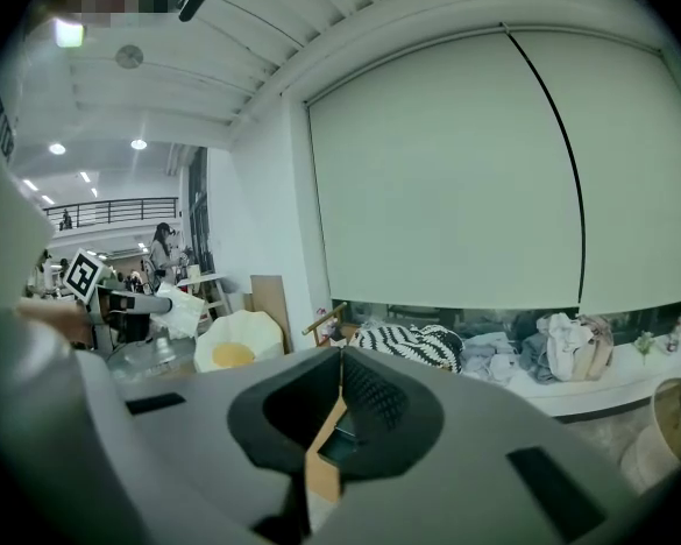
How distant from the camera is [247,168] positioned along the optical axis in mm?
1632

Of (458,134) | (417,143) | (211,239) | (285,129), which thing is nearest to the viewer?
(458,134)

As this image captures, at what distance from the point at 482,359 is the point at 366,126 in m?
1.721

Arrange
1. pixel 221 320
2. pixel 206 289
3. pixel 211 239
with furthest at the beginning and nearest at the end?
pixel 211 239, pixel 206 289, pixel 221 320

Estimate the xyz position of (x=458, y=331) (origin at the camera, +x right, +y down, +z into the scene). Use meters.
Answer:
(0.930, 0.477, 1.214)

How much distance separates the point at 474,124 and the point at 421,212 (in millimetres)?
622

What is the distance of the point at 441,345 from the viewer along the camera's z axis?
65.4cm

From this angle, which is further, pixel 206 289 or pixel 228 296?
pixel 206 289

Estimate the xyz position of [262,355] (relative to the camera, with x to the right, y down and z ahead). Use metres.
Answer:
(-0.716, 0.771, 1.475)

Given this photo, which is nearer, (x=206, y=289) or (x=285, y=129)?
(x=285, y=129)

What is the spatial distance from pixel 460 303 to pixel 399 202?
73.0cm

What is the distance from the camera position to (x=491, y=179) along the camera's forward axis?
0.692m

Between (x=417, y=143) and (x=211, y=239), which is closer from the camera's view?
(x=417, y=143)

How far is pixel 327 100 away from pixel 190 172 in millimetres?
6401

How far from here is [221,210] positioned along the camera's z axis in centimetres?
224.5

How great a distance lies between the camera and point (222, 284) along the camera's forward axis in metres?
2.645

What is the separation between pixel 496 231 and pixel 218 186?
331.8 centimetres

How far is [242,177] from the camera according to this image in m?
1.718

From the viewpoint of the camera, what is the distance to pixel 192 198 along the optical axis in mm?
4378

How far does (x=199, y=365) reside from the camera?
1.262 meters

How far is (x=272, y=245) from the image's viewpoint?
1.557 meters

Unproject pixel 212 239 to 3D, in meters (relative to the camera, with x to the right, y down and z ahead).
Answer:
(-2.281, -0.569, 2.709)

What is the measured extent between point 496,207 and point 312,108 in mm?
1684
